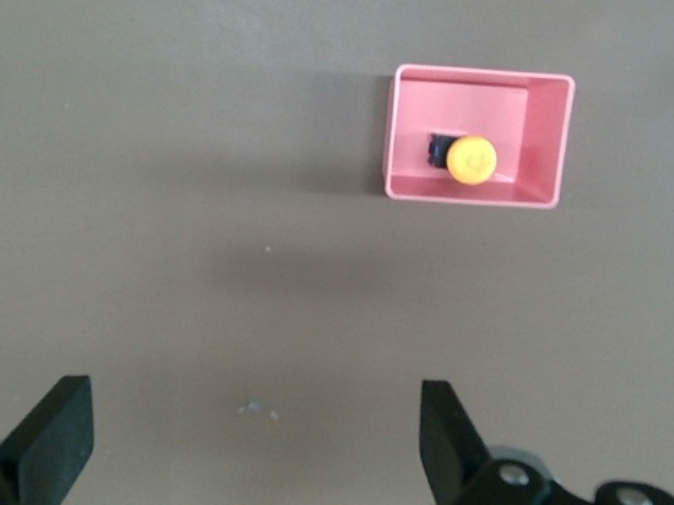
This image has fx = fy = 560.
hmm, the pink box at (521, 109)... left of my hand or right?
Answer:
Right.
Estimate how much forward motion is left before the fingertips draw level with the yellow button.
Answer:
28.7 cm.
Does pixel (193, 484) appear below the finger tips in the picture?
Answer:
Yes.
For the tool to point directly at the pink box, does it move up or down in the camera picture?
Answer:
Up.
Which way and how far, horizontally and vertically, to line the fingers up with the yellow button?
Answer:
Right: 15.2 cm and up: 5.2 cm.
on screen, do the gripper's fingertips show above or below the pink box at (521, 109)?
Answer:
Below.
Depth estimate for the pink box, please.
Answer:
51.6 cm.
